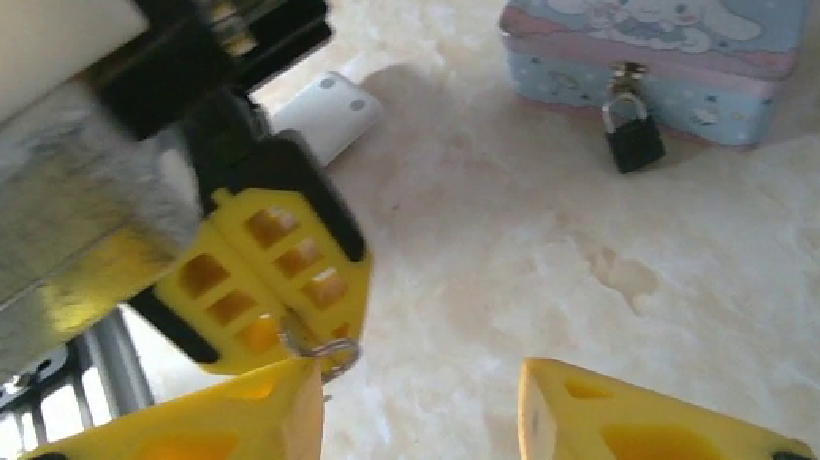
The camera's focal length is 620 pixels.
### Does the TCP fall short of the pale blue box at (662, 15) after 0.7 meters along its heading? Format: JSON
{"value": false}

### tool tip to the padlock at (635, 136), distance please
Report lengths in metres. Format: JSON
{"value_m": 0.333}

### How far should you strafe to line up with the white post at (325, 114) in metres? Format: JSON Count right as positive.
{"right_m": -0.071}

